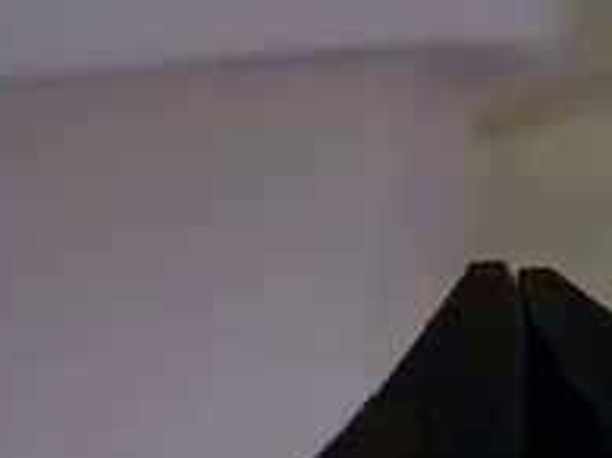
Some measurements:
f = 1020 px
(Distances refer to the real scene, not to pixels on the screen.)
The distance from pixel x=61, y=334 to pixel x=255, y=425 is 4.1 cm.
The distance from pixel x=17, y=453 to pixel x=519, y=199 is 10.3 cm.
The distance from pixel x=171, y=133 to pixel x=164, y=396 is 4.9 cm.
